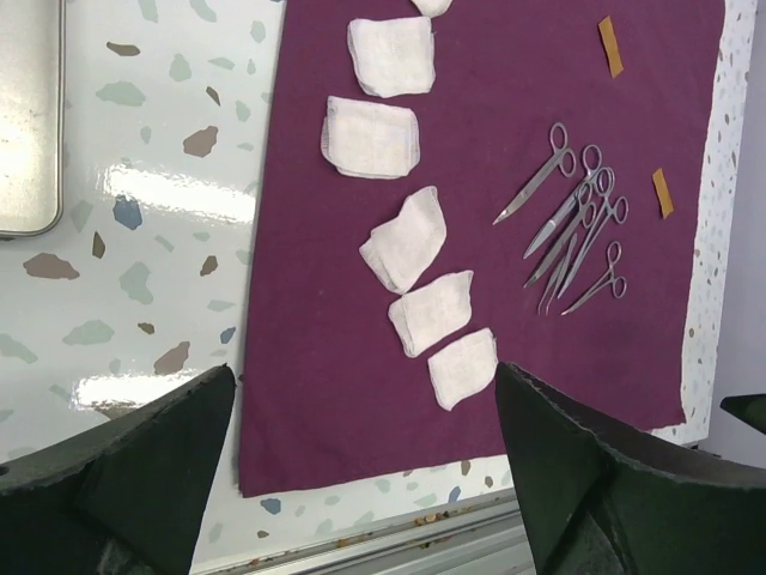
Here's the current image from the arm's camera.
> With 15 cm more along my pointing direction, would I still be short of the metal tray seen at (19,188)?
No.
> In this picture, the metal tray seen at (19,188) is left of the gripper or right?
Left.
